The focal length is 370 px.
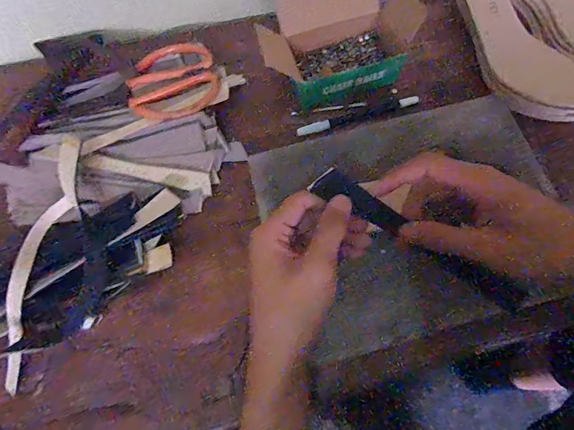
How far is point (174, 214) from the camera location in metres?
0.36

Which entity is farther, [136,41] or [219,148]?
[136,41]

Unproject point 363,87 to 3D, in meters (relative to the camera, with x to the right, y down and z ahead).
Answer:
(0.090, -0.150, 0.413)

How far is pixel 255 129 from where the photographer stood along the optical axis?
1.326ft

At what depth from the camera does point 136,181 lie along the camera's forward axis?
378 millimetres

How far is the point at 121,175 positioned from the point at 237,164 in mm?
117

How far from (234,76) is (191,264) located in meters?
0.21

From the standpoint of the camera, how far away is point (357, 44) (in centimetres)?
41.9

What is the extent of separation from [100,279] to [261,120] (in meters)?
0.22

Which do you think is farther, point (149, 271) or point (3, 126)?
point (3, 126)

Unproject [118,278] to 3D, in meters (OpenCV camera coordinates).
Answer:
(-0.152, 0.057, 0.348)

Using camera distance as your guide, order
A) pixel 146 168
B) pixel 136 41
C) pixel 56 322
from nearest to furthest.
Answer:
1. pixel 56 322
2. pixel 146 168
3. pixel 136 41

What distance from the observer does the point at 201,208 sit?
372 mm

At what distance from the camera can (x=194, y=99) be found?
1.293ft

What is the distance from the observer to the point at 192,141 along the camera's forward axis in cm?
38.4

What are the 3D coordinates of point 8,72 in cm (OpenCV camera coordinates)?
(-32.0, -16.5, 43.0)

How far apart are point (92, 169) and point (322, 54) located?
282mm

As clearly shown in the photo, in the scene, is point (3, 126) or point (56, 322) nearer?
point (56, 322)

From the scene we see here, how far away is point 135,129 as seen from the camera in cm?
39.4

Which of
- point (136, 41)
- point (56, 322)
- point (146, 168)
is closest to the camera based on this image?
point (56, 322)

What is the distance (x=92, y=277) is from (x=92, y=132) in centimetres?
15.4

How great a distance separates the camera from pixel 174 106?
0.40 metres

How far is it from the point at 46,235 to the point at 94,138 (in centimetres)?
10.7
